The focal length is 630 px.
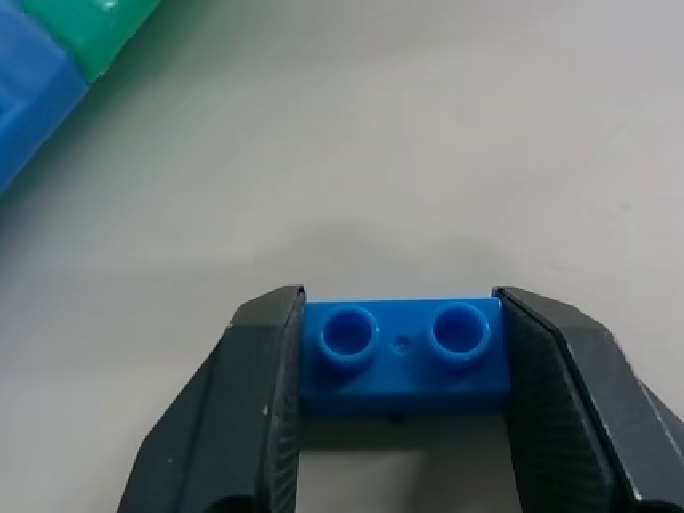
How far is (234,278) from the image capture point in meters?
0.113

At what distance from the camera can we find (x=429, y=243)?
112 mm

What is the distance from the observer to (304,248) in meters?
0.115

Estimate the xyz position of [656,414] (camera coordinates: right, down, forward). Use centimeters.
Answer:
(3.3, 1.7, 6.6)

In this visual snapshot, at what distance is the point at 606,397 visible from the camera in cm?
6.8

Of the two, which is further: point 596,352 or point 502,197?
point 502,197

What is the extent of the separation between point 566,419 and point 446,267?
4.1 centimetres

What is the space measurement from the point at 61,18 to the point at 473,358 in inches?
3.57

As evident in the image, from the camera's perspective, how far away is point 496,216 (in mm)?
113

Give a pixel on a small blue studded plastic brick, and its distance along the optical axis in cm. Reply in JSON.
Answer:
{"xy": [403, 353], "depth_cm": 9.3}

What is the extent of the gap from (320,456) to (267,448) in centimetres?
3.5

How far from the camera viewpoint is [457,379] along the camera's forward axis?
0.311 ft

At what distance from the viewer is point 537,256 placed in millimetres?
106

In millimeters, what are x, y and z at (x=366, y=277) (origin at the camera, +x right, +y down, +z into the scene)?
(4, 4, 110)

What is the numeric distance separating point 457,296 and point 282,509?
46 millimetres

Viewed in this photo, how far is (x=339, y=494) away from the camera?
95mm
